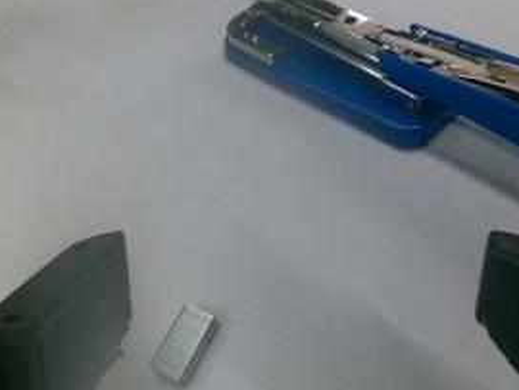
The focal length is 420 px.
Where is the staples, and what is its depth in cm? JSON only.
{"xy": [185, 342], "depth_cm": 14.1}
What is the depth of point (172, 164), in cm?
20.1
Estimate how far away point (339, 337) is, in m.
0.142
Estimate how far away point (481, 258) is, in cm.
14.9
